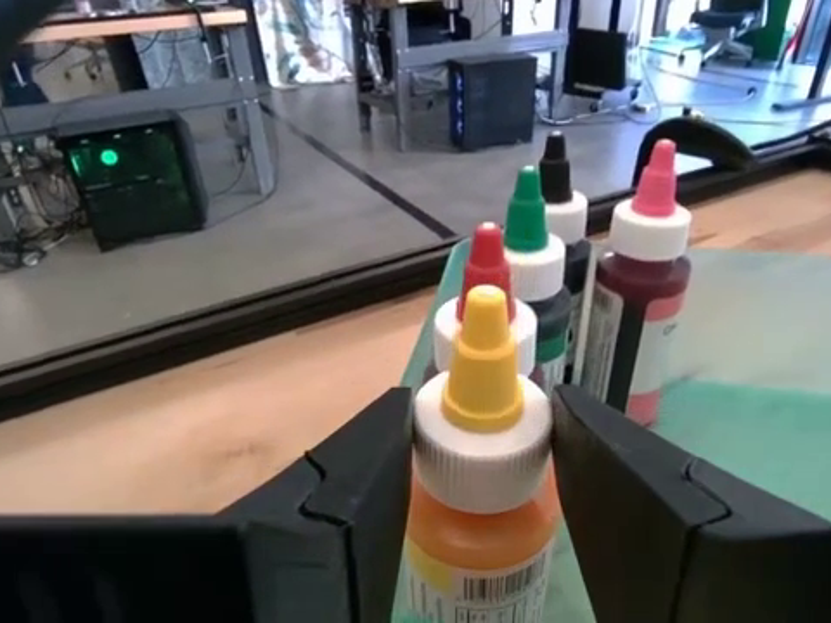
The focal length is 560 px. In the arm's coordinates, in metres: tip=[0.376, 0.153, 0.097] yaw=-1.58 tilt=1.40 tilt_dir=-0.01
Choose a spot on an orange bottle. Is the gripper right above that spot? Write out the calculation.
Orange bottle: at (473, 494)
Going straight down, the gripper lands at: (486, 414)
Offset right in the picture ≈ -0.003 m
Offset up in the picture ≈ -0.014 m
Picture right, in the arm's axes = (cos(yaw), sin(yaw)) = (cos(-1.58), sin(-1.58)) = (-0.009, -1.000)
Picture up, in the arm's axes = (-sin(yaw), cos(yaw)) = (1.000, -0.009)
Move = offset right × picture right + offset up × picture up = -0.003 × (-0.009, -1.000) + (-0.014) × (1.000, -0.009) = (-0.014, 0.003) m
Target = tip + move = (0.376, 0.153) + (-0.014, 0.003) = (0.362, 0.156) m
Length of the move = √((-0.014)² + 0.003²) = 0.014 m
Lined up (within 0.02 m)? 0.014 < 0.02, so yes
